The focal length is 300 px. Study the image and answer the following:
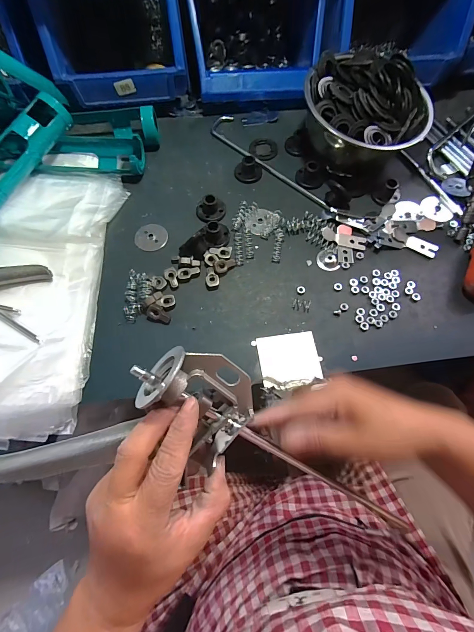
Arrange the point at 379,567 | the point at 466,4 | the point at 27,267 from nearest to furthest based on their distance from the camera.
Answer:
1. the point at 379,567
2. the point at 27,267
3. the point at 466,4

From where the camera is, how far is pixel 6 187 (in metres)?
0.434

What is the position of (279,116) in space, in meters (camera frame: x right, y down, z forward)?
(0.075, -0.352, 0.536)

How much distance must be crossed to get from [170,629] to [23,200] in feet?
1.982

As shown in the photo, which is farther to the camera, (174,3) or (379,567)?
(174,3)

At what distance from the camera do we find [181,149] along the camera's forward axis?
1.683 feet

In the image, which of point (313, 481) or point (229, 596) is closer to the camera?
point (229, 596)

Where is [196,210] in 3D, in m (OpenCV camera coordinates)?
(-0.060, -0.159, 0.457)

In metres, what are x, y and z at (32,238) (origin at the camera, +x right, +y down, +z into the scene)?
(-0.285, -0.108, 0.423)

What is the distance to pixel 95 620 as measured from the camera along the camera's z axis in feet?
0.618

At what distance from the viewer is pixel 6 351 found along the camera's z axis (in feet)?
1.215

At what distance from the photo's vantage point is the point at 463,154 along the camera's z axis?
48.5cm

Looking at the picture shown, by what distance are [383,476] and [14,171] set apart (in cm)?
70.7

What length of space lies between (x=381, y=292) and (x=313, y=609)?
33.5 cm

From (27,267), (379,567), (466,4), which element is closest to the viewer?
(379,567)

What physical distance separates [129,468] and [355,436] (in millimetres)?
159

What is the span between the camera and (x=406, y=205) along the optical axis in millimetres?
467

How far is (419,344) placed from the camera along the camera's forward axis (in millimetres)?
387

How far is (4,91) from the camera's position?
0.452m

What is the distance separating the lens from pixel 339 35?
18.30 inches

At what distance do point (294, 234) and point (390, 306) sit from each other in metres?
0.163

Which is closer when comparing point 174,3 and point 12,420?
point 12,420

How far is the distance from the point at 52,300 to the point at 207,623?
1.378 feet
